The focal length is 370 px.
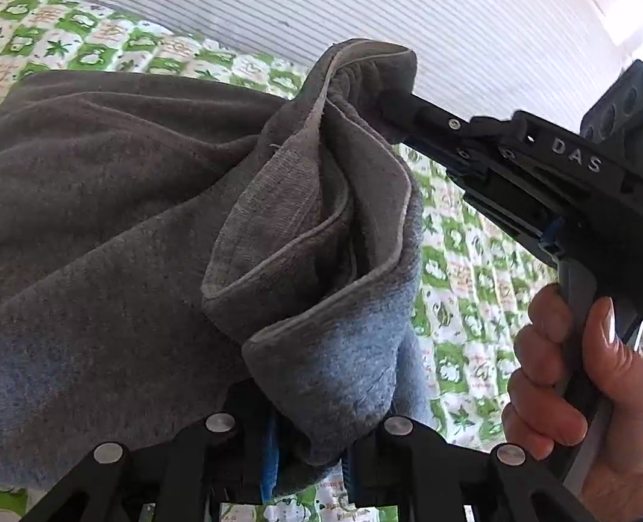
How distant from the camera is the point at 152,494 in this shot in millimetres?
61

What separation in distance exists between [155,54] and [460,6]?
1.162 ft

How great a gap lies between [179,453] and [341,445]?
37 millimetres

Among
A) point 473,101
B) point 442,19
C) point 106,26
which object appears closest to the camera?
point 106,26

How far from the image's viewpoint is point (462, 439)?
10.41 inches

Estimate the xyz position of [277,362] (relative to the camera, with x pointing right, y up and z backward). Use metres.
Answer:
(-0.009, -0.021, -0.073)

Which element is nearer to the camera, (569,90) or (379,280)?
(379,280)

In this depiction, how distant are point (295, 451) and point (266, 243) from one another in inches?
2.11

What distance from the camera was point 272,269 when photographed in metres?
0.082

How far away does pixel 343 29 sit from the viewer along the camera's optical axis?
0.374m

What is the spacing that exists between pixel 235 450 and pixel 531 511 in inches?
2.45

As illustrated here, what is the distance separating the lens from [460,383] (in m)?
0.282

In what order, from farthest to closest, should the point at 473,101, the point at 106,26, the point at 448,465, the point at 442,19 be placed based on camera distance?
the point at 473,101
the point at 442,19
the point at 106,26
the point at 448,465

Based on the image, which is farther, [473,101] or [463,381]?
[473,101]

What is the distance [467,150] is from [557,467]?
0.126 m

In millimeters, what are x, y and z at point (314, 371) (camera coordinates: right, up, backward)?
(-1, -23, -75)

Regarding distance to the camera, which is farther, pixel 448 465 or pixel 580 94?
pixel 580 94

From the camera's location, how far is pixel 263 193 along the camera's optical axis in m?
0.092

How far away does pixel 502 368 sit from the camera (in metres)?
0.317

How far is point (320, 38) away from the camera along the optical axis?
14.95 inches

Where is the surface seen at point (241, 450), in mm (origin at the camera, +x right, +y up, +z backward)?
(-17, -42, -73)

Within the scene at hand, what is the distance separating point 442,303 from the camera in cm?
29.7
